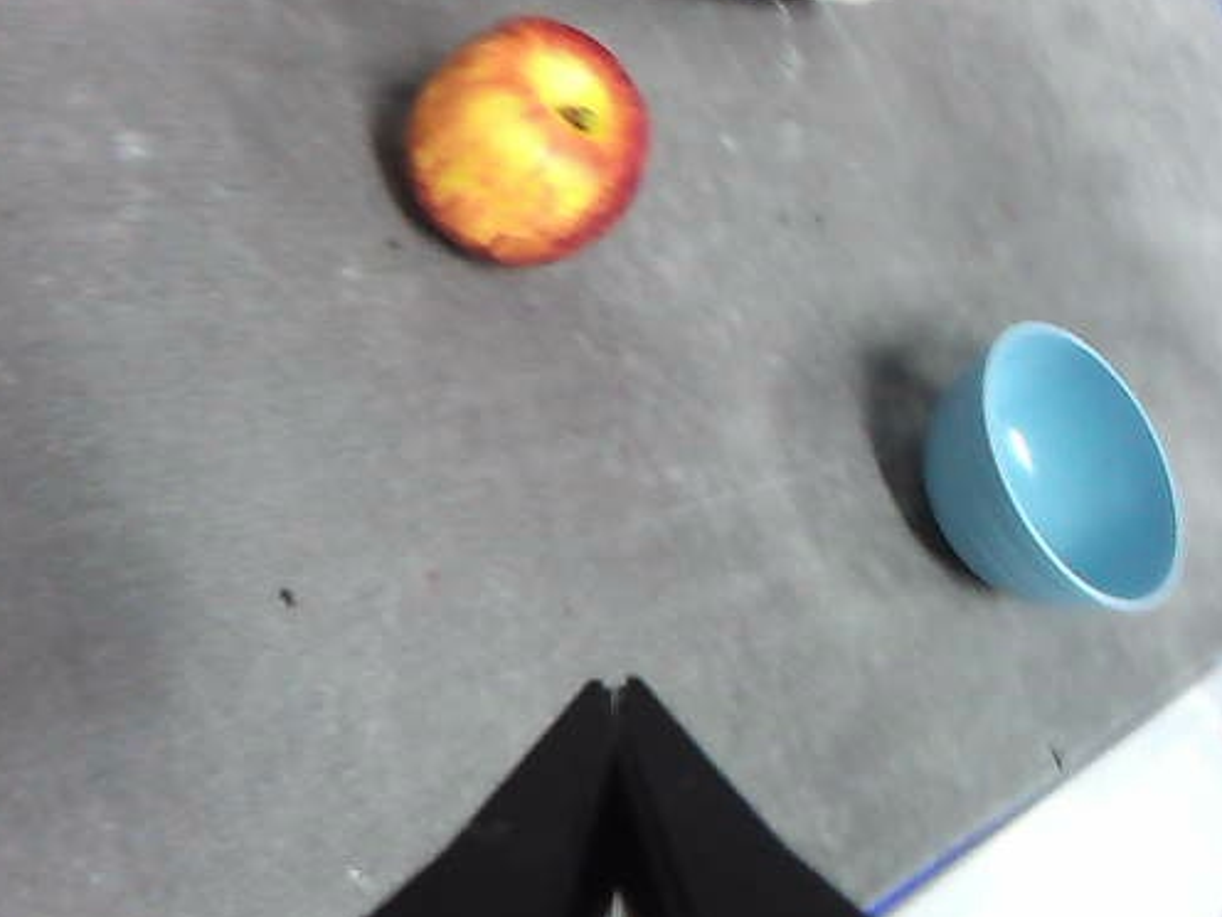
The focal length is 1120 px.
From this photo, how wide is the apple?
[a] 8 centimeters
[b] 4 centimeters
a
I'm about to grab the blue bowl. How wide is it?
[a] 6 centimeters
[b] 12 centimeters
b
